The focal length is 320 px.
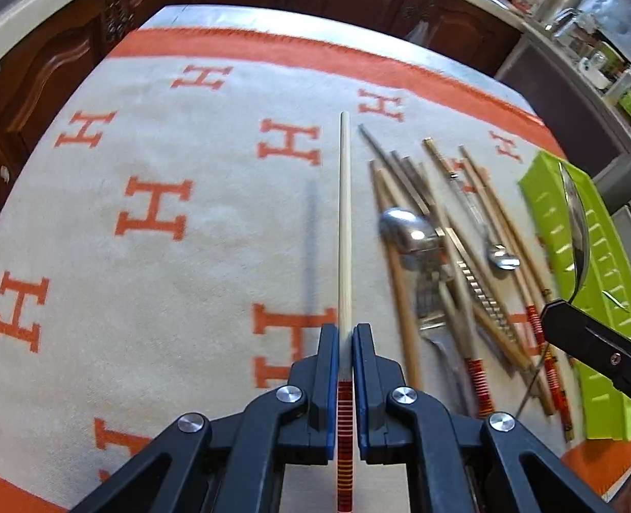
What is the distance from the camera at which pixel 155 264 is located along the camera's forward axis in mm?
158

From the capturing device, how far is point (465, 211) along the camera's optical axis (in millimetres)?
236

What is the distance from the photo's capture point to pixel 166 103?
217 millimetres

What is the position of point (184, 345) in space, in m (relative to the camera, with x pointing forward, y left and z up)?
(0.143, 0.066, -0.044)

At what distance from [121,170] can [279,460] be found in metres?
0.199

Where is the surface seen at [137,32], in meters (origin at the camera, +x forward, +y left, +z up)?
(0.268, 0.227, 0.274)

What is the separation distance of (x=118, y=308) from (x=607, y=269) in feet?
1.466

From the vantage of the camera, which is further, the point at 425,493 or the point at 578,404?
the point at 578,404

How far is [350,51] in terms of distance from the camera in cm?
32.6

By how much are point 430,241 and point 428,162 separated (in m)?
0.093

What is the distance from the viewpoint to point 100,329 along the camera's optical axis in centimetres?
13.4

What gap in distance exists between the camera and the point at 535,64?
662mm

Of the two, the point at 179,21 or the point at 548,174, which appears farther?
the point at 179,21

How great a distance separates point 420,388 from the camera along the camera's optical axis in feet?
0.517

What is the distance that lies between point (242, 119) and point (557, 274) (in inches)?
12.18

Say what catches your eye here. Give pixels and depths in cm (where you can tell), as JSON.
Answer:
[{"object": "desk", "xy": [136, 318], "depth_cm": 14.3}, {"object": "pale chopstick", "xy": [344, 215]}]

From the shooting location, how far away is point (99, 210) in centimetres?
16.3

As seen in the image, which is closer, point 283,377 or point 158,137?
point 283,377
